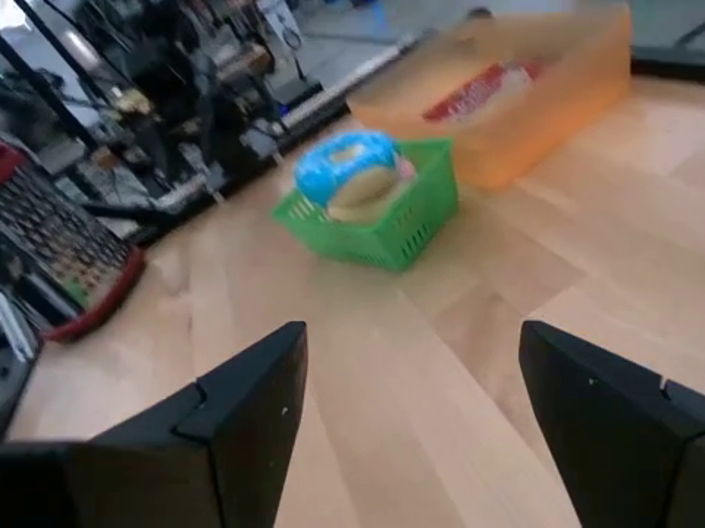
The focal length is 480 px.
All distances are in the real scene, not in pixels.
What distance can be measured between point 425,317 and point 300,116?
0.55 metres

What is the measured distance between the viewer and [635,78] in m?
0.41

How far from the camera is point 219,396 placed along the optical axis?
0.07 metres

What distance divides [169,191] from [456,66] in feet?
1.67

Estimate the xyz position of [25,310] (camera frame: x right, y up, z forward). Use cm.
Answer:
(-39.8, -5.6, 59.7)

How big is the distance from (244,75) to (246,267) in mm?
210

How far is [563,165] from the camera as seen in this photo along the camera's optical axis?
1.207ft

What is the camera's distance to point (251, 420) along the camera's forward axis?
0.07 metres

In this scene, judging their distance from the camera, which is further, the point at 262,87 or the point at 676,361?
the point at 262,87

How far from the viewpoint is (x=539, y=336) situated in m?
0.09

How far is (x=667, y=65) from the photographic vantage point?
37.3 cm

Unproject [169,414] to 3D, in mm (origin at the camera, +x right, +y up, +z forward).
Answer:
(-25, -20, 66)

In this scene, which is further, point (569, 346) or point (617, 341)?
point (617, 341)

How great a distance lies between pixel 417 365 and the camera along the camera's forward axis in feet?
0.97

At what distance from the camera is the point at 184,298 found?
1.760 ft

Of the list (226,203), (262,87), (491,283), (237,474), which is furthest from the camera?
(226,203)

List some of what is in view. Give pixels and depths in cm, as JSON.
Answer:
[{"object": "basket", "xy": [370, 220], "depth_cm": 34.9}]

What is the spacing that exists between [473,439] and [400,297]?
132 millimetres
